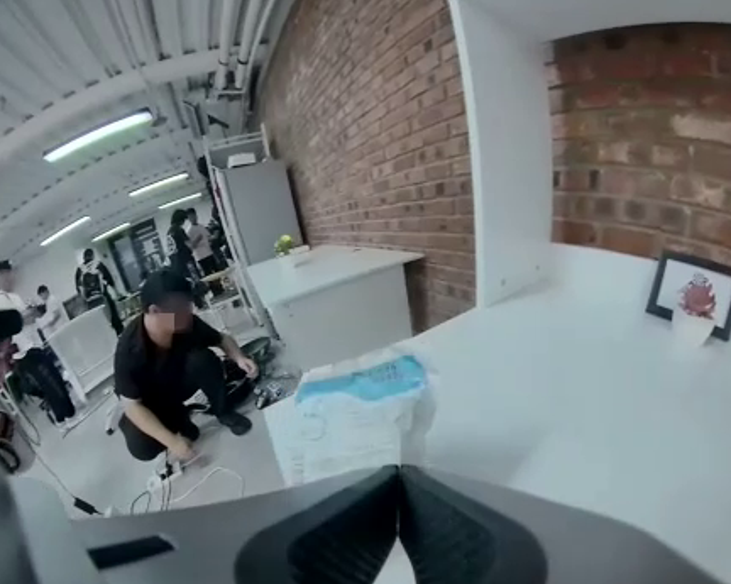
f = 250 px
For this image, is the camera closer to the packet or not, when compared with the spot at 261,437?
yes
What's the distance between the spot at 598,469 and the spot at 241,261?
approx. 8.8 feet
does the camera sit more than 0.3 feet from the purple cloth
I don't see a purple cloth.
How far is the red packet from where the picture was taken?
I can't find the red packet in this picture.
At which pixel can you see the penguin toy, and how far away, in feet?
There isn't a penguin toy in this view.
